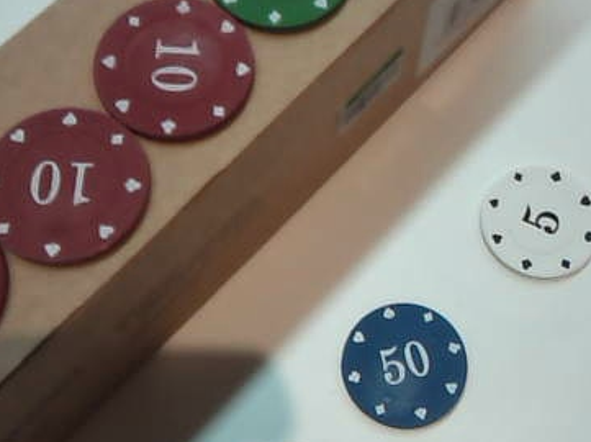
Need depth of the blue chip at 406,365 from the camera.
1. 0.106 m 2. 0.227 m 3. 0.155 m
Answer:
2
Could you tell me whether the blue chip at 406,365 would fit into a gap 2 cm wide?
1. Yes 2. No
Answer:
2
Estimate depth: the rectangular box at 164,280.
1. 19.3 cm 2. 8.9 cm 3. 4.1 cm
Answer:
1
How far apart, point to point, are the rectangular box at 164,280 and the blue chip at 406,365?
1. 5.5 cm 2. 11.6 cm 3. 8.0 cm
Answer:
3
